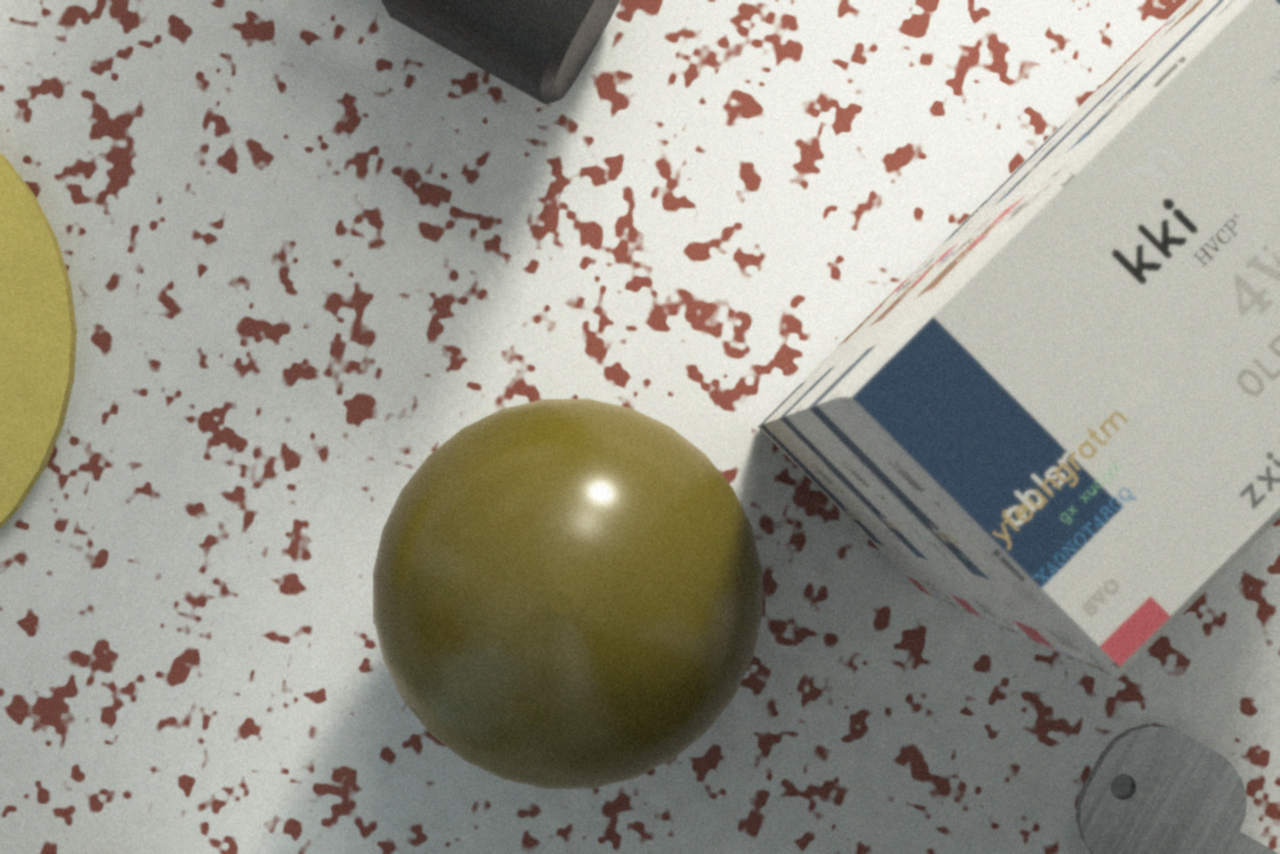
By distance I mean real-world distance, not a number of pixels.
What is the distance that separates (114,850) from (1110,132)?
0.730 feet

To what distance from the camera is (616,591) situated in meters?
0.33

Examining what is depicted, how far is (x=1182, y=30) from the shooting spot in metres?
0.29

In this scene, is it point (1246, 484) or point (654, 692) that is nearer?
point (1246, 484)

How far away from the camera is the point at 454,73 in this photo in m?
0.39

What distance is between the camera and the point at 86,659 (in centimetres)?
38.7

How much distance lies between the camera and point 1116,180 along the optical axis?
0.747 ft

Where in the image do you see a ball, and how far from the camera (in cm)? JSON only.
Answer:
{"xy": [567, 593], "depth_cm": 33.1}

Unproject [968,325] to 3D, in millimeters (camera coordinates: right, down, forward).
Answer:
(30, -9, 227)

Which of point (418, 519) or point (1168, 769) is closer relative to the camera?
point (418, 519)

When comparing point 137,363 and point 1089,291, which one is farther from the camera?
point 137,363

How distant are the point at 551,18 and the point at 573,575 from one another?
8.1 centimetres

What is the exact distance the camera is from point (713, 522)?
343 mm

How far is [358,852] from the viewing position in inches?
15.24

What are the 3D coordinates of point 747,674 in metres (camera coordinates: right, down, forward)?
(0.017, 0.039, 0.387)

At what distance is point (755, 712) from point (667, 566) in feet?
0.20

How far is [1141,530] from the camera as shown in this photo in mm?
227

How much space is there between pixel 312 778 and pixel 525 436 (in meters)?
0.08
